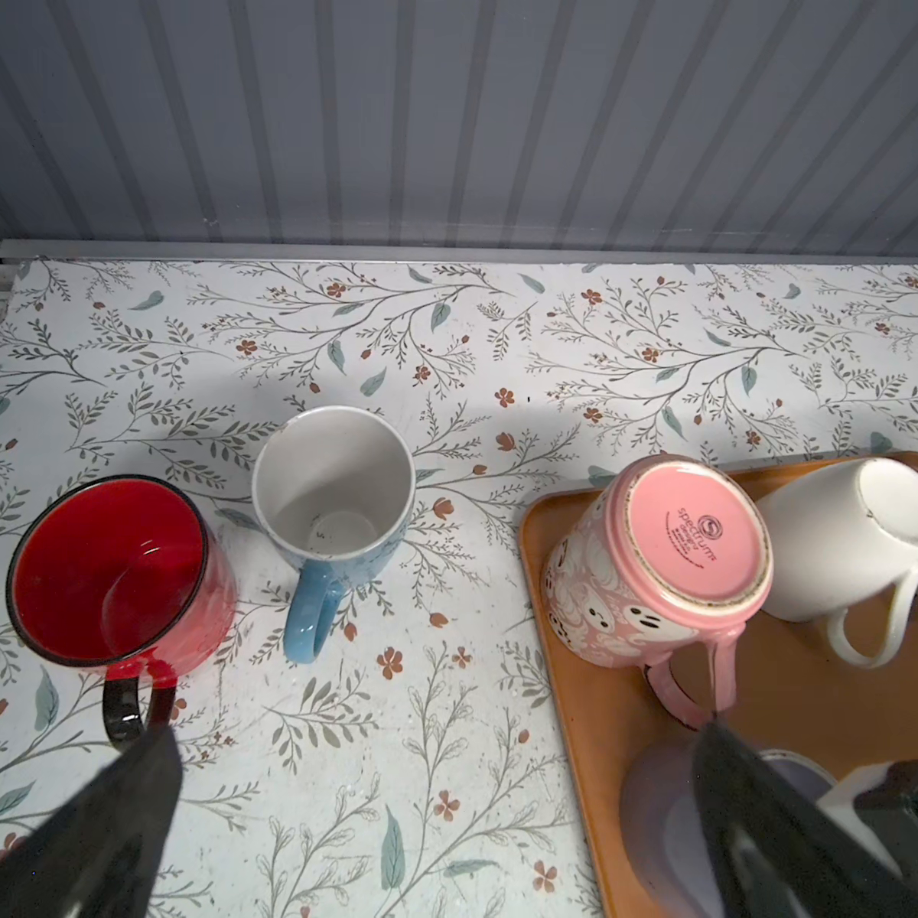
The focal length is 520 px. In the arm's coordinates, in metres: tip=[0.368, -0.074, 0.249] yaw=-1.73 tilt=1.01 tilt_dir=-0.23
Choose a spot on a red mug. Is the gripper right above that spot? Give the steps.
Red mug: pixel (112, 571)
Going straight down, the gripper lands at: (393, 775)
Offset right in the picture ≈ -0.174 m
Offset up in the picture ≈ 0.100 m
Picture right, in the arm's axes = (cos(yaw), sin(yaw)) = (cos(-1.73), sin(-1.73)) = (-0.159, -0.987)
Picture up, in the arm's axes = (-sin(yaw), cos(yaw)) = (0.987, -0.159)
Move = offset right · picture right + offset up · picture up = -0.174 · (-0.159, -0.987) + 0.100 · (0.987, -0.159) = (0.126, 0.156) m
New position = tip + move = (0.368, -0.074) + (0.126, 0.156) = (0.494, 0.082) m
Distance to move = √(0.126² + 0.156²) = 0.201 m
Lined up (within 0.02 m)? 0.201 ≥ 0.02, so no
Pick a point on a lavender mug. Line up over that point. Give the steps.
Lavender mug: pixel (662, 811)
Going straight down, the gripper lands at: (393, 775)
Offset right in the picture ≈ 0.138 m
Offset up in the picture ≈ -0.016 m
Picture right, in the arm's axes = (cos(yaw), sin(yaw)) = (cos(-1.73), sin(-1.73)) = (-0.159, -0.987)
Picture up, in the arm's axes = (-sin(yaw), cos(yaw)) = (0.987, -0.159)
Move = offset right · picture right + offset up · picture up = 0.138 · (-0.159, -0.987) + (-0.016) · (0.987, -0.159) = (-0.038, -0.134) m
New position = tip + move = (0.368, -0.074) + (-0.038, -0.134) = (0.330, -0.208) m
Distance to move = √((-0.038)² + (-0.134)²) = 0.139 m
Already lined up (within 0.02 m)? 0.139 ≥ 0.02, so no
